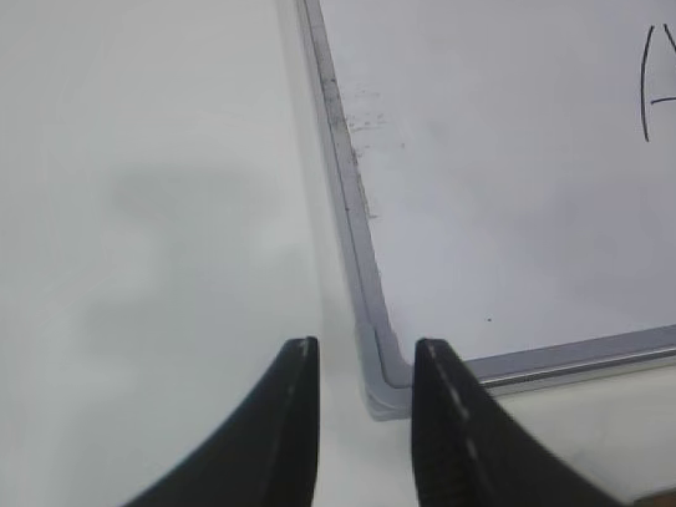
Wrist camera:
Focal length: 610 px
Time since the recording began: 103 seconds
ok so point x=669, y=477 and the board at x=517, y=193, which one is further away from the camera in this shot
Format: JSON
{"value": "board at x=517, y=193"}

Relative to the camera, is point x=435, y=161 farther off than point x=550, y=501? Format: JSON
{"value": true}

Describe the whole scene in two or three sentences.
A whiteboard with a grey frame lies on a glossy white surface, with one rounded corner in view. A few black marks and some smudges are on the board near its edges. Two dark gripper fingers reach in from the bottom of the photo.

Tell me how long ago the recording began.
The recording began 103 seconds ago.

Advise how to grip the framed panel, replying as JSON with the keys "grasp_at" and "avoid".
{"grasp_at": "the grey frame along the edge", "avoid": "rubbing the black marks on the writing surface"}

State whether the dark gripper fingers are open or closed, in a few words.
Open, with a gap between them.

